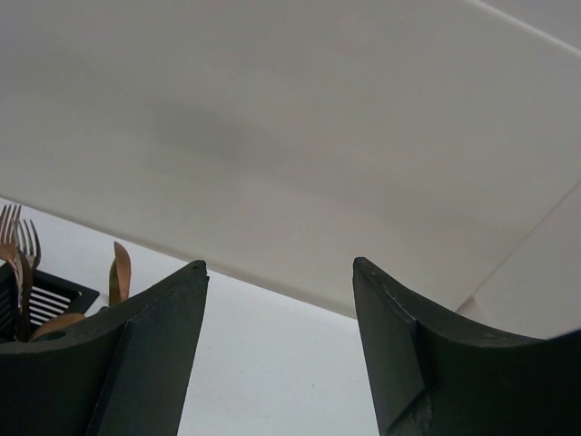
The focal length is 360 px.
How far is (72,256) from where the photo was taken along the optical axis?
0.59m

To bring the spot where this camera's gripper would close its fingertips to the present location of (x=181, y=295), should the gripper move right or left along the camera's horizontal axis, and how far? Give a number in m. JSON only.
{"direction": "left", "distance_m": 0.030}

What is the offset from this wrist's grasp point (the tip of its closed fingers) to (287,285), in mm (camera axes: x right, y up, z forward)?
(-4, -108, 553)

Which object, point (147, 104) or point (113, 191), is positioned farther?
point (113, 191)

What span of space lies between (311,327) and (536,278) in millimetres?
378

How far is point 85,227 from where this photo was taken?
646 mm

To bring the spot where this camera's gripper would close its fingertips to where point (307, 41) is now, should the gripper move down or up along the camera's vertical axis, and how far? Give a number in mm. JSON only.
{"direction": "up", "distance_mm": 249}

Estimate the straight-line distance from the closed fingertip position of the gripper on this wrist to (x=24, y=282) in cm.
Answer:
36.8

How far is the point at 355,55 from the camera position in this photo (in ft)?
1.52

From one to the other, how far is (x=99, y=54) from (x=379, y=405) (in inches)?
21.68

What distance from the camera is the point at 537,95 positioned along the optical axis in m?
0.48

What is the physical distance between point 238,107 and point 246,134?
0.04m

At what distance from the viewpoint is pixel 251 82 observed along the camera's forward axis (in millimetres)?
490

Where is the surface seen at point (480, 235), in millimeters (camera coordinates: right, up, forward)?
(321, -26, 607)

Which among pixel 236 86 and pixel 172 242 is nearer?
pixel 236 86

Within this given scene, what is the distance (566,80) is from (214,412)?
2.105ft

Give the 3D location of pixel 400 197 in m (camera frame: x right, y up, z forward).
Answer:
(0.174, 0.037, 0.576)

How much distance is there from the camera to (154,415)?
3.61 inches

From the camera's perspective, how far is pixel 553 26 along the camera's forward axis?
17.19 inches

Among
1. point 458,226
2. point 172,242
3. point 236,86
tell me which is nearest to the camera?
point 236,86

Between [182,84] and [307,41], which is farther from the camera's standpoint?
[182,84]

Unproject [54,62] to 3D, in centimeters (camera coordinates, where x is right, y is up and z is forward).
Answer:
(-32.9, 22.0, 49.2)

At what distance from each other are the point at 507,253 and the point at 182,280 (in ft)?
2.15

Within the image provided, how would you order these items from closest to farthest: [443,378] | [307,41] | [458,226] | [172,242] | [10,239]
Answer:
1. [443,378]
2. [10,239]
3. [307,41]
4. [458,226]
5. [172,242]

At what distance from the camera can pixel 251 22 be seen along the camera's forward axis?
44.8cm

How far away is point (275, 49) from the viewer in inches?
18.27

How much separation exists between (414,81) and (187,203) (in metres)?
0.40
